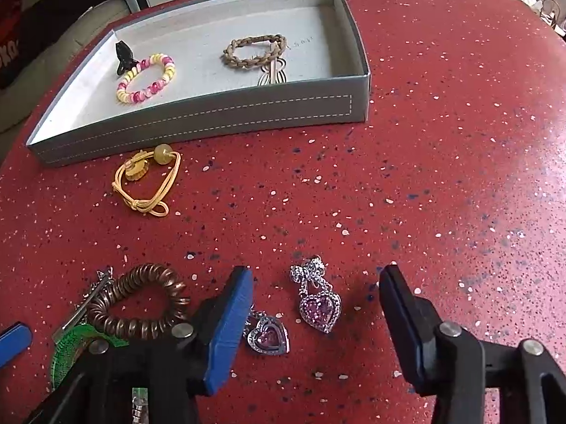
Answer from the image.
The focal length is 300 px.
Q1. Looking at this image, is the heart pendant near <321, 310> too wide for a gripper whose fingers open to 0.73cm? Reply YES or NO.
A1. YES

Q2. To reach the heart pendant, does the tray near <210, 98> need to go left or right, judging by the image?
A2. Right

Q3. Taking the heart pendant as the starting point, is the tray near <210, 98> up or down in the frame?
A3. Up

